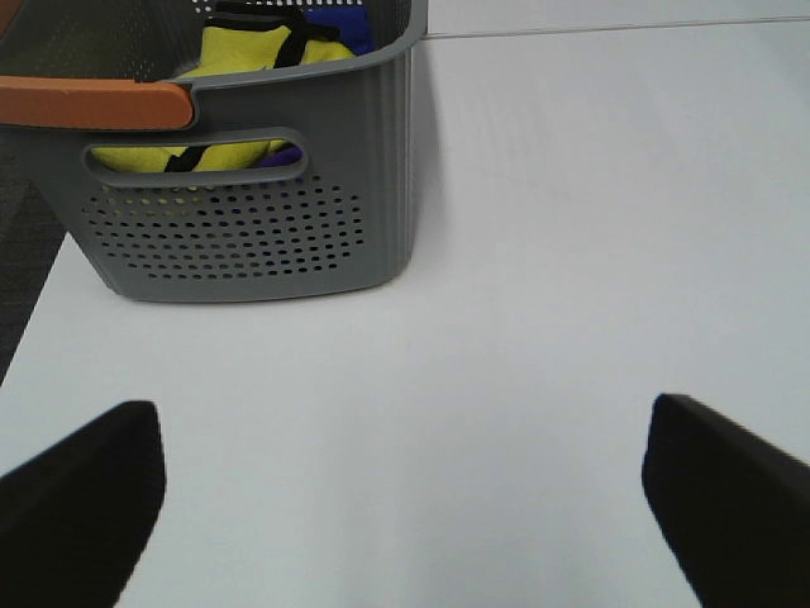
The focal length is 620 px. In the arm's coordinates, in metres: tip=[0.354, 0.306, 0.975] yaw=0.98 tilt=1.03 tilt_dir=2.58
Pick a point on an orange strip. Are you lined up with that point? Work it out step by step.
Orange strip: pixel (95, 101)
Spot straight below the gripper: below the image
Offset right in the image ~ -0.143 m
Offset up in the image ~ 0.195 m
Image right, in the arm's axes = (cos(yaw), sin(yaw)) = (cos(0.98), sin(0.98)) = (0.557, 0.830)
Image up, in the arm's axes = (-sin(yaw), cos(yaw)) = (-0.830, 0.557)
Move = offset right * image right + offset up * image up = -0.143 * (0.557, 0.830) + 0.195 * (-0.830, 0.557) = (-0.242, -0.010) m
New position = tip + move = (0.354, 0.306) + (-0.242, -0.010) = (0.112, 0.296) m
Distance to move = sqrt((-0.242)**2 + (-0.010)**2) = 0.242 m
Lined up (within 0.02 m)? 0.242 >= 0.02, so no
